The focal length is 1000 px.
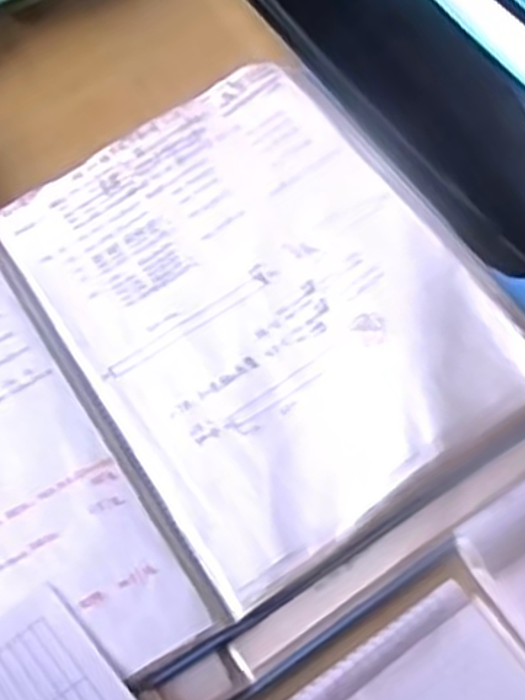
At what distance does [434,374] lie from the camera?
0.53m

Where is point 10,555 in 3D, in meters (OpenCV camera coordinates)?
(-0.126, 0.104, 0.530)

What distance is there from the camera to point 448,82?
0.67 metres

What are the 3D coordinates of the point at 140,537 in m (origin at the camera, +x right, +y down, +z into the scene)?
(-0.062, 0.096, 0.526)

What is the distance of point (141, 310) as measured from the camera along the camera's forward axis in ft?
1.97

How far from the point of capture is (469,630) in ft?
1.59

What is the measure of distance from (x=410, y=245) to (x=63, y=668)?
0.955ft

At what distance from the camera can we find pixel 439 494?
1.686 ft

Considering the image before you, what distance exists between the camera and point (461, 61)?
2.202ft

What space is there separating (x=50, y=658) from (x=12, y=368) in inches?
6.67

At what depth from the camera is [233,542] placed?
0.52 meters

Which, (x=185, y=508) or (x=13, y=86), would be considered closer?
(x=185, y=508)

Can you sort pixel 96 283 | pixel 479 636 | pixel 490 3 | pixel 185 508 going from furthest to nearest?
pixel 490 3
pixel 96 283
pixel 185 508
pixel 479 636

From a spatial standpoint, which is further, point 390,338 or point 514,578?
point 390,338

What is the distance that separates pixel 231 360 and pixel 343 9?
0.30 metres

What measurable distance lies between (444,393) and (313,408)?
7.1cm

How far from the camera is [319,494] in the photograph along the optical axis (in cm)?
52.0

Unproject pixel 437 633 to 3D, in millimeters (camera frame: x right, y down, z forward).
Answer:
(86, 140, 488)

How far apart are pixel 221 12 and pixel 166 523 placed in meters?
0.41

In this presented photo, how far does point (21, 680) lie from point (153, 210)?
0.938 feet

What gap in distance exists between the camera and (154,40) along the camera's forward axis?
75.9 centimetres

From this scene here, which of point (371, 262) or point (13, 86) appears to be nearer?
point (371, 262)

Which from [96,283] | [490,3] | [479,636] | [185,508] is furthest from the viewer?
[490,3]
